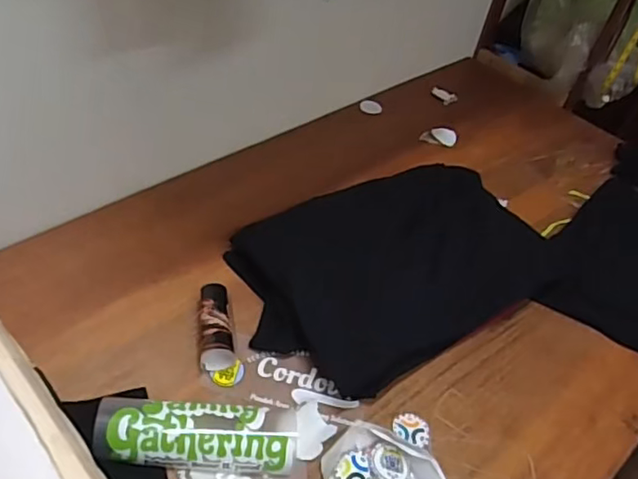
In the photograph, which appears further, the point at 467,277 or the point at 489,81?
the point at 489,81

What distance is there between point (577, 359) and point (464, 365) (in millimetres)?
198

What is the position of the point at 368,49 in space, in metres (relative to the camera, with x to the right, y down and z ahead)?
(0.121, -0.465, 1.421)

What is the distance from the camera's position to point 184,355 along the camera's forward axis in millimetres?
887

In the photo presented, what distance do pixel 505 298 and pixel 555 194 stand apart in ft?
1.19

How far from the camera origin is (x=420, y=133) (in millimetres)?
1412

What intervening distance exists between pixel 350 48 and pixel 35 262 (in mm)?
841

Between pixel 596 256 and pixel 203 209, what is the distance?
118.8 cm

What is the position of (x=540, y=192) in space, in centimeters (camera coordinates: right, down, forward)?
(49.9, -10.6, 132.8)

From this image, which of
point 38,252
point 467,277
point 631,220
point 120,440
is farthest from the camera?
point 631,220

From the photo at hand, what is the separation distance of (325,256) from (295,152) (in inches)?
14.09

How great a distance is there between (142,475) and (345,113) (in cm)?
98.0

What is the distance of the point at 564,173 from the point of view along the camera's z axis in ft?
4.54

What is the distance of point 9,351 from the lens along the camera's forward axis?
659mm

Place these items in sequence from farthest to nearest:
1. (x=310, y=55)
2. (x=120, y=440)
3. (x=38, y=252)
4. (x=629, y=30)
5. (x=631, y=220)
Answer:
1. (x=631, y=220)
2. (x=629, y=30)
3. (x=310, y=55)
4. (x=38, y=252)
5. (x=120, y=440)

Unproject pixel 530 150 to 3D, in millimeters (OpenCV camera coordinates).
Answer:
(517, -217, 1439)

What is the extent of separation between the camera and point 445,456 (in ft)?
2.74

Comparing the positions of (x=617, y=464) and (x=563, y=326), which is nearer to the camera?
(x=617, y=464)

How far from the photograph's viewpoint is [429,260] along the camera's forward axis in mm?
1085

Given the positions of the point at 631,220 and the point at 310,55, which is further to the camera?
the point at 631,220

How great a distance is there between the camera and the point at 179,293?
97.0cm

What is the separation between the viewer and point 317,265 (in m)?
1.01

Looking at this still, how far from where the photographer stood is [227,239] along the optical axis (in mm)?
1068
